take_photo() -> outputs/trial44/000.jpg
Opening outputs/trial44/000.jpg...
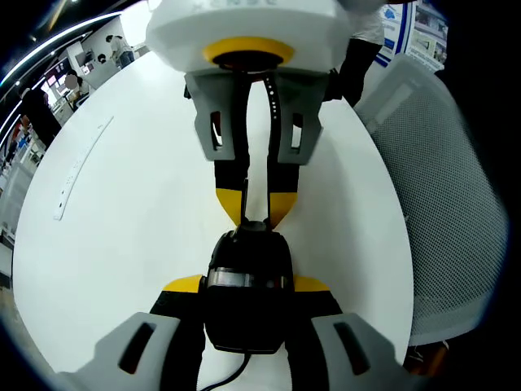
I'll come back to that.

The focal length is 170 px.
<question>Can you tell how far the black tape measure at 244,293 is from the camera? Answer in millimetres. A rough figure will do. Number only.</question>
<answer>68</answer>
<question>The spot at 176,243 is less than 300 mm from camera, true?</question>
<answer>Yes</answer>
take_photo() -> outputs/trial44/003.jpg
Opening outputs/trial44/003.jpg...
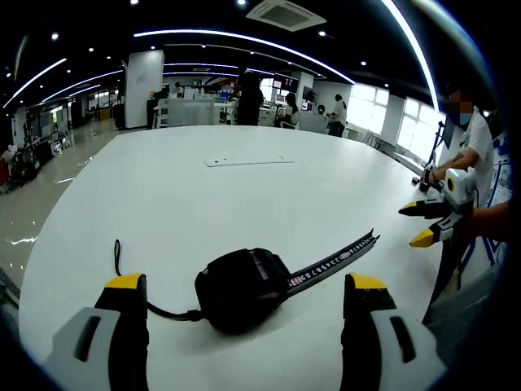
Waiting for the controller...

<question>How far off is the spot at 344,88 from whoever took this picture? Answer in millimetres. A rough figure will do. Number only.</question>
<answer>4749</answer>
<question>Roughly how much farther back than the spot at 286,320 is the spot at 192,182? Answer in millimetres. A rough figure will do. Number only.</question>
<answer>216</answer>
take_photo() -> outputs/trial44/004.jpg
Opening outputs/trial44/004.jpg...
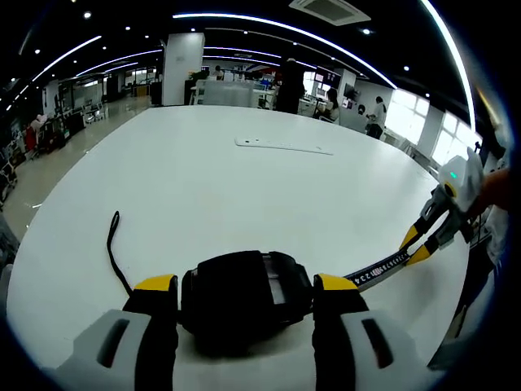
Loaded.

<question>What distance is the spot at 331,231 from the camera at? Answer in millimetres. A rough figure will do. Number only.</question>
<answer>225</answer>
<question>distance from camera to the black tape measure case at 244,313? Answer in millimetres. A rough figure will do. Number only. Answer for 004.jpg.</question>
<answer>66</answer>
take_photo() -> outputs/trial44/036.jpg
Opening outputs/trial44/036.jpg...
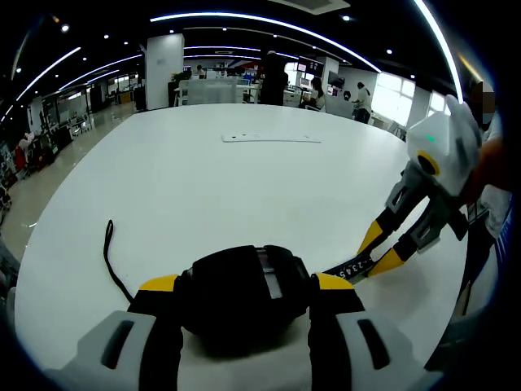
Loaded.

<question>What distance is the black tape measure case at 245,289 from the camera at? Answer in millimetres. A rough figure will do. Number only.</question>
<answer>71</answer>
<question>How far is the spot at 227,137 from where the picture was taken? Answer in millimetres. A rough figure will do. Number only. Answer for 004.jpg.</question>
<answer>448</answer>
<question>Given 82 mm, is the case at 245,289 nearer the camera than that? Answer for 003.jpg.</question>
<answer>No</answer>
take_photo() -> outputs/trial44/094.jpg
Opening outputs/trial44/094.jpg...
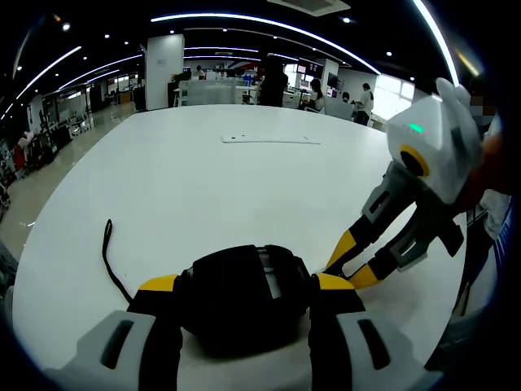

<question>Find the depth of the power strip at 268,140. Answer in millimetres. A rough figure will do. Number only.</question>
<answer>440</answer>
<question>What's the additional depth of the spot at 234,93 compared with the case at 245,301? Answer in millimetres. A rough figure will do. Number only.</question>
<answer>1264</answer>
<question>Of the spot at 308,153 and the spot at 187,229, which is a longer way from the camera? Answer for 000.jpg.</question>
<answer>spot at 187,229</answer>
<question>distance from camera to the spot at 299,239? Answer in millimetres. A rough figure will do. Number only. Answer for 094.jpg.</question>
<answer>198</answer>
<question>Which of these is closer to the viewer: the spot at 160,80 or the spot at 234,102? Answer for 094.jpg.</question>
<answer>spot at 234,102</answer>
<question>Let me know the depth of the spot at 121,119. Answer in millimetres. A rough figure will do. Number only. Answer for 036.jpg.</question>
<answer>3213</answer>
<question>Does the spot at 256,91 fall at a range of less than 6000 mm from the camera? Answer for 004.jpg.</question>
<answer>Yes</answer>
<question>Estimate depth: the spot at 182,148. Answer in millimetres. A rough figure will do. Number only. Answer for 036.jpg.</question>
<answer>357</answer>
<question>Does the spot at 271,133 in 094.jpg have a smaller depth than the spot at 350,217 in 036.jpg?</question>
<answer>No</answer>
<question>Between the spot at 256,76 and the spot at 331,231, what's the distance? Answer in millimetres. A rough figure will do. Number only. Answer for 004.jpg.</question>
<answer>6030</answer>
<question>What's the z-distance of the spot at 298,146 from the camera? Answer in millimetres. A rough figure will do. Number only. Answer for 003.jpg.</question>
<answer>786</answer>
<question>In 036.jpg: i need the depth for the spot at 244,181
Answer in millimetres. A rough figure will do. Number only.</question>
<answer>278</answer>
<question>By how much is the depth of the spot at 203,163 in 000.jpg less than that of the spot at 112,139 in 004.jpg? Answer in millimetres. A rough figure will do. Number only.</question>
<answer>176</answer>
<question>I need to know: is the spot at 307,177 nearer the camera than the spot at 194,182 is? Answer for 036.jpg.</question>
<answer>No</answer>
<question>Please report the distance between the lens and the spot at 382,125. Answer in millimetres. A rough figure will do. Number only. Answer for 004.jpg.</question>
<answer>2928</answer>
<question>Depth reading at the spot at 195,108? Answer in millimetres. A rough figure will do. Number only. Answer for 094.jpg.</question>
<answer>740</answer>
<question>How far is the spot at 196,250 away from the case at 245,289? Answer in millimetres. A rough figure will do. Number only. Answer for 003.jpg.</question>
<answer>136</answer>
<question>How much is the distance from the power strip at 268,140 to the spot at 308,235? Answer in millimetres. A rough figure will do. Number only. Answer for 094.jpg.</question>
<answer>309</answer>
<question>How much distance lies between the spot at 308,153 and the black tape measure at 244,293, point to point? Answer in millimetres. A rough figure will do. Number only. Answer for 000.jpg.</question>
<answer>92</answer>
